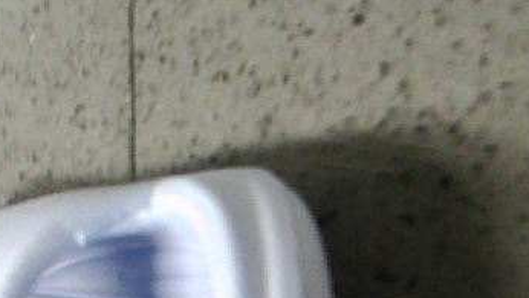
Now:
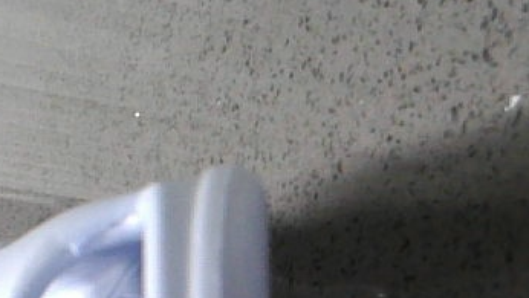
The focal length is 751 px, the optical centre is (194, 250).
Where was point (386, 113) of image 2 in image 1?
out of view
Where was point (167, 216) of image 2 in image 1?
moved
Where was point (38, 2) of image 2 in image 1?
out of view
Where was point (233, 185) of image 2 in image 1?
moved
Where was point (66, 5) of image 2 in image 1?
out of view
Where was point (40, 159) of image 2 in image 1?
out of view
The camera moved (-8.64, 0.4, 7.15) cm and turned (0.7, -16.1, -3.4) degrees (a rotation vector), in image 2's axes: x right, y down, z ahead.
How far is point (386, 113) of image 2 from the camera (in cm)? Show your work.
Match in image 1: out of view, so can't triangulate
Estimated depth ≈ 21.3 cm
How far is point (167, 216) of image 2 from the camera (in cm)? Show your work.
Match in image 1: it moved, so can't triangulate
Estimated depth ≈ 8.7 cm
